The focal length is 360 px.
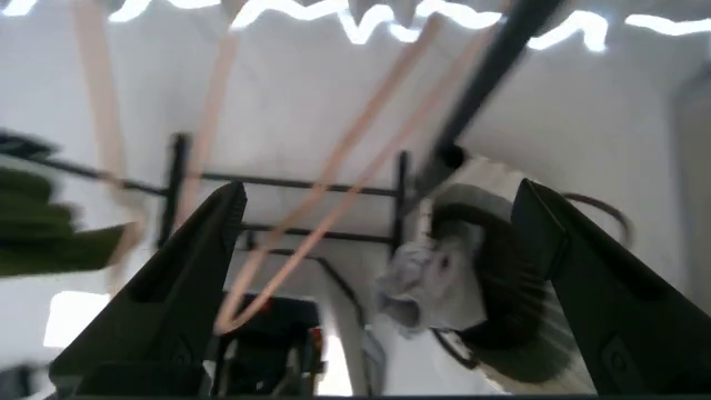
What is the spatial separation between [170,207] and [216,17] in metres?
0.631

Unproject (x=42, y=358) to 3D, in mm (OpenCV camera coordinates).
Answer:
(-963, 491, 1114)

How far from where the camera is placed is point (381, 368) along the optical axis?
3.410 feet

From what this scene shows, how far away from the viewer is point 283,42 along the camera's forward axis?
1142 mm

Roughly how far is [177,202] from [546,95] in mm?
1177

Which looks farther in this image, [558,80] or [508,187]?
[558,80]

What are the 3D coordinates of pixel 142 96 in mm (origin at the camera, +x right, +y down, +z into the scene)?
(-679, -344, 1163)

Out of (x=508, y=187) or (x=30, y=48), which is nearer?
(x=508, y=187)

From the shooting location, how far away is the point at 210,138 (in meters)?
1.137

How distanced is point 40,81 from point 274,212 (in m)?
0.920

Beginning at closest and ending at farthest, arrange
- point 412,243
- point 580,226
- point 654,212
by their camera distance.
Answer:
point 580,226
point 412,243
point 654,212

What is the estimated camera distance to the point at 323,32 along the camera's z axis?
44.66 inches

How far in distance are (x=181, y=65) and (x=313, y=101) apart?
1.496 ft

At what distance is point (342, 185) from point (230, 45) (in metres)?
0.587

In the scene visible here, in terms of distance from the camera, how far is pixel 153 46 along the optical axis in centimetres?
117.2

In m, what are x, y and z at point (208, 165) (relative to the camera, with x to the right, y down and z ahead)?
(-0.450, -0.115, 1.130)

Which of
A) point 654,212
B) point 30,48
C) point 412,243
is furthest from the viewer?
point 30,48

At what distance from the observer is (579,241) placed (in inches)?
5.94

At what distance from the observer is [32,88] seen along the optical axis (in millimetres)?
1189

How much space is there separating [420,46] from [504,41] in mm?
1031

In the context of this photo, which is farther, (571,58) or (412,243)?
(571,58)

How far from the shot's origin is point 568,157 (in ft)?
3.450

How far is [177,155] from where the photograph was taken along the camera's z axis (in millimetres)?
1117
